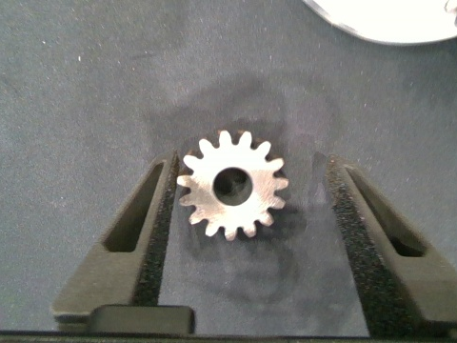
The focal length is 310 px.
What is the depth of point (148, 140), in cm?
13.8
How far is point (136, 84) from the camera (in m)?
0.134
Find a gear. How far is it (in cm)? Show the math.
Location: (231, 182)
Opposite edges: (223, 130), (240, 227)
Size in pixels = sqrt((240 - 223)^2 + (227 - 130)^2) = 98 px
Actual size ≈ 3.8 cm
Distance = focal length * actual size / size in pixels = 310 * 3.8 / 98 = 12.0 cm
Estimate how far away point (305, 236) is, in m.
0.151
